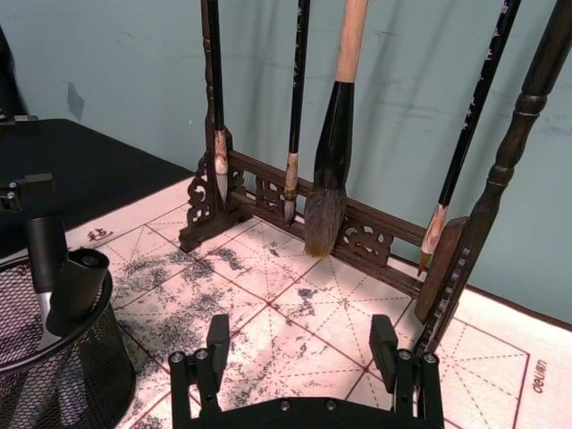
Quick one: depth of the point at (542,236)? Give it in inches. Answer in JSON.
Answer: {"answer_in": 12.1}
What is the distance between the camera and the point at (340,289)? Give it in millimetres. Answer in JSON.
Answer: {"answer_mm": 351}
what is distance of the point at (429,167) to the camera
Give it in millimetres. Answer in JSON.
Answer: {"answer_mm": 346}
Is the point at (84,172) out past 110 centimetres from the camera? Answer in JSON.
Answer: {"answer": false}
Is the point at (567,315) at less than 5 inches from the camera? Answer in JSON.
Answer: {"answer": false}
